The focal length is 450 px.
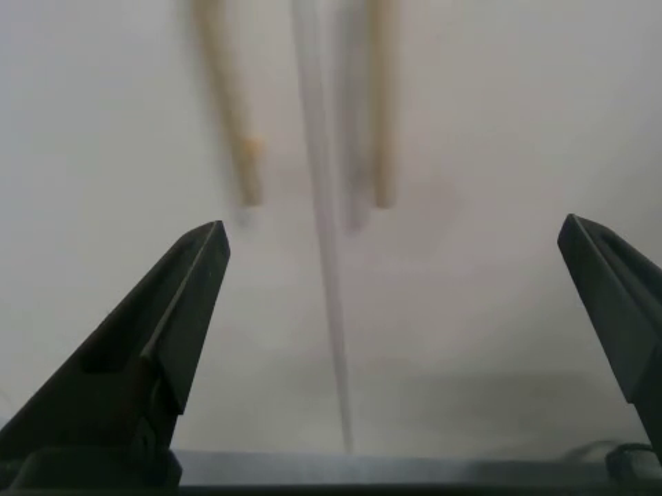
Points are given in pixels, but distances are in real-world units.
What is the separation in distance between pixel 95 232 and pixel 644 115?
35.6 centimetres

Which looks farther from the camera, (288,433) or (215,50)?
(288,433)

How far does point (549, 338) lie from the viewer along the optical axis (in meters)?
0.390

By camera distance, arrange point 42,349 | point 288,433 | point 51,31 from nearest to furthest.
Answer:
1. point 51,31
2. point 42,349
3. point 288,433

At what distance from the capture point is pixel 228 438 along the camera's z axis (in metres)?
0.584

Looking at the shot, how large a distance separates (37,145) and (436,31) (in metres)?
0.237

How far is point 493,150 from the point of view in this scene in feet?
0.847

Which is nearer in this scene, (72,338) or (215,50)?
(215,50)

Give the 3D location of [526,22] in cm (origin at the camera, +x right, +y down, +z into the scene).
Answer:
(9.3, -10.7, 20.7)

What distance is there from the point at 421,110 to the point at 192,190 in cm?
15.2

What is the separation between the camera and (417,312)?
37.3 centimetres

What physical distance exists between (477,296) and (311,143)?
18.7 cm

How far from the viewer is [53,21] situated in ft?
0.740

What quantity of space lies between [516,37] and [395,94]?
0.065m

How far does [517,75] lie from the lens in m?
0.225

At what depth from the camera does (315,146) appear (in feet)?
0.872

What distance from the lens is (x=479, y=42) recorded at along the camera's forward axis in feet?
0.706

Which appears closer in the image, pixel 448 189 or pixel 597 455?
pixel 448 189

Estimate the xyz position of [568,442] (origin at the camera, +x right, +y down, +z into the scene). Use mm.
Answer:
(307, 252, 554)

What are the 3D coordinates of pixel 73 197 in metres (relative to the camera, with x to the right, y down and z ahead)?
(-0.168, -0.033, 0.307)

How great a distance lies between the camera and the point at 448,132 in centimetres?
25.2

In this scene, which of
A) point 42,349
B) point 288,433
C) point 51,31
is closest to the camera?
point 51,31

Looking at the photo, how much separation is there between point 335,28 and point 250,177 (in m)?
0.106
